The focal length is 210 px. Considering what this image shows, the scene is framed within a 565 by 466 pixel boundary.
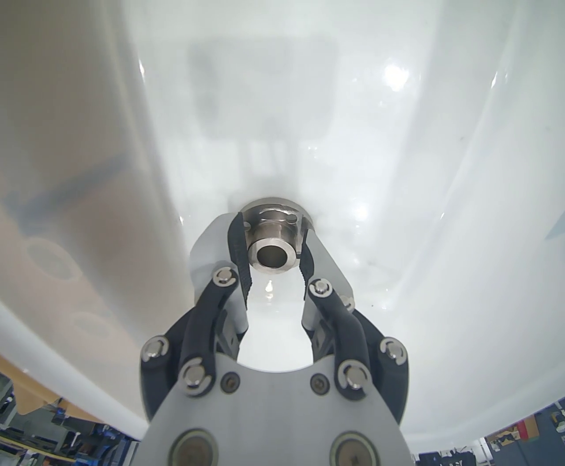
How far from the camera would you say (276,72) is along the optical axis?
0.09 metres

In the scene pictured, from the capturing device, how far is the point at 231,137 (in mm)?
110

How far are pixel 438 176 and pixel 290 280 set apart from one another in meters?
0.12

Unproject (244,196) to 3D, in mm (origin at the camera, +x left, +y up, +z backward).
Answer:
(19, 24, -129)

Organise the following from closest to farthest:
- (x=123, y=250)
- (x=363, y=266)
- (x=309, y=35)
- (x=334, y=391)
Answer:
(x=334, y=391), (x=309, y=35), (x=123, y=250), (x=363, y=266)

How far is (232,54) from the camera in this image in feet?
0.29

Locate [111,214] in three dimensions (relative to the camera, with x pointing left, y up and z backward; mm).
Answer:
(78, 10, -98)

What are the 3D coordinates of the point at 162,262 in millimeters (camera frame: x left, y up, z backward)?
(77, -18, -142)

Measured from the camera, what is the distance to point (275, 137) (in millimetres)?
109

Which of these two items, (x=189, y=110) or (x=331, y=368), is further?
(x=189, y=110)

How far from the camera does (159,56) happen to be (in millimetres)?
89

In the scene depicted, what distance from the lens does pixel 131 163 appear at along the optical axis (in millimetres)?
110

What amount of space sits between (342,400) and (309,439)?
13 mm

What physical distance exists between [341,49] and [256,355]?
10.97 inches

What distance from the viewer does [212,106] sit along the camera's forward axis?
0.10 meters

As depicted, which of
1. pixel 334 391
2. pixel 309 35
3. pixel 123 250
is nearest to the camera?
pixel 334 391

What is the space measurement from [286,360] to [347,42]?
0.29m

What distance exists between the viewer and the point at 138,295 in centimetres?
11.8

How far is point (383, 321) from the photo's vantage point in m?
0.20

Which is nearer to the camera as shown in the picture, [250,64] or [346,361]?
[346,361]

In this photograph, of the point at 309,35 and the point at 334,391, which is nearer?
the point at 334,391

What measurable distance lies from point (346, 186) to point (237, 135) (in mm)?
68

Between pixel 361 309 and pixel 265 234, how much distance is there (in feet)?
0.42
